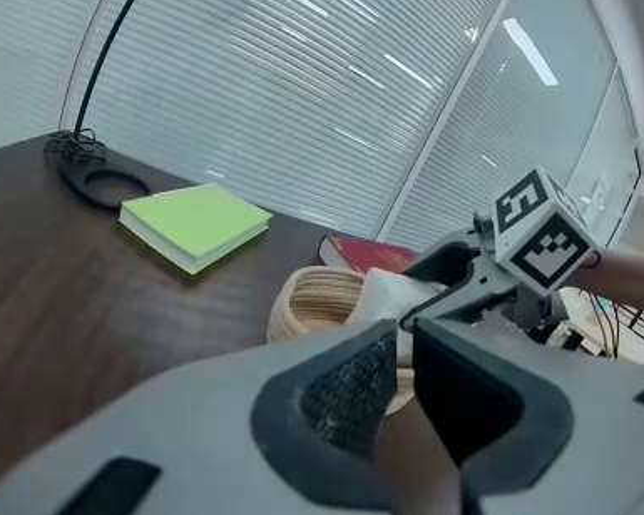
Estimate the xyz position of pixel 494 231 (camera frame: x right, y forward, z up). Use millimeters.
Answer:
(154, 194, 18)

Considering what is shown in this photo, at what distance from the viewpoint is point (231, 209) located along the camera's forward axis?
1.636 feet

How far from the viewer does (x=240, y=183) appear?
71.0 centimetres

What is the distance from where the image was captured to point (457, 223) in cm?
94.5

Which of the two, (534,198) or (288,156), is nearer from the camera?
(534,198)

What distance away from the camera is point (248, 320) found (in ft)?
1.083

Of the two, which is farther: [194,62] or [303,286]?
[194,62]

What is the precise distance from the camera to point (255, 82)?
572mm

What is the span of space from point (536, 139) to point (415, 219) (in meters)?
0.735

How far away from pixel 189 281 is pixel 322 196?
511 millimetres

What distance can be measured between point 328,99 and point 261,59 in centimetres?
20.8

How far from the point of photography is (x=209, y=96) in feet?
1.883

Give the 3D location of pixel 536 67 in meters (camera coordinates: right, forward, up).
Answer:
(0.849, 0.596, 0.778)

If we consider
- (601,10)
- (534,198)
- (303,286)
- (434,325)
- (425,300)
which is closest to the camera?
(434,325)

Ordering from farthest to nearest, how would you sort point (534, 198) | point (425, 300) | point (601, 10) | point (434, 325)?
point (601, 10)
point (425, 300)
point (534, 198)
point (434, 325)

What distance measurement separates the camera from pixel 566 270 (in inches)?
5.46

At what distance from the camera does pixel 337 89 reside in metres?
0.606

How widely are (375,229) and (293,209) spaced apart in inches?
11.55

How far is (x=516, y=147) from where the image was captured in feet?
2.614

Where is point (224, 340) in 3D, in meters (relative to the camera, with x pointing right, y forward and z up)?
(-0.108, 0.291, -0.092)

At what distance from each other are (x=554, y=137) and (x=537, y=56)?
45.0cm

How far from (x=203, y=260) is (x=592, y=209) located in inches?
96.06

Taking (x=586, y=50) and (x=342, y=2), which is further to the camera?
(x=586, y=50)
